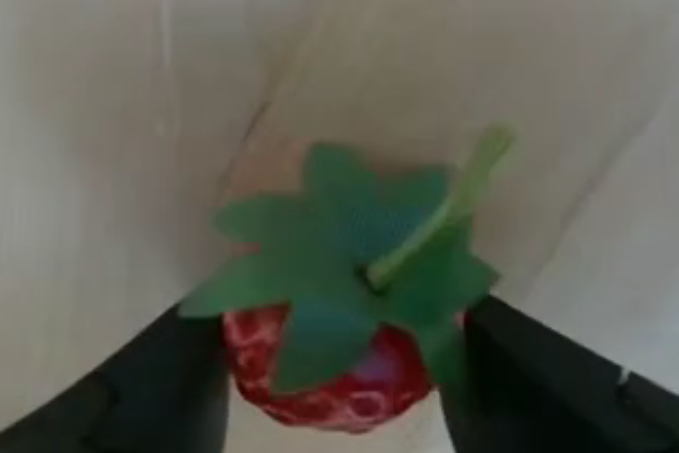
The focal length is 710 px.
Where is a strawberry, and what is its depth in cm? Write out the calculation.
Position in the image: (343, 293)
Edge pixels: (323, 429), (354, 152)
Size in the image = sqrt((354 - 323)^2 + (429 - 152)^2) = 279 px
Physical size: about 3.5 cm
Distance from the camera = focal length * physical size / size in the image = 710 * 3.5 / 279 = 8.9 cm
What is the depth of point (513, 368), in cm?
7.7
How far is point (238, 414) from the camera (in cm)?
11.5
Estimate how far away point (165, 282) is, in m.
0.104
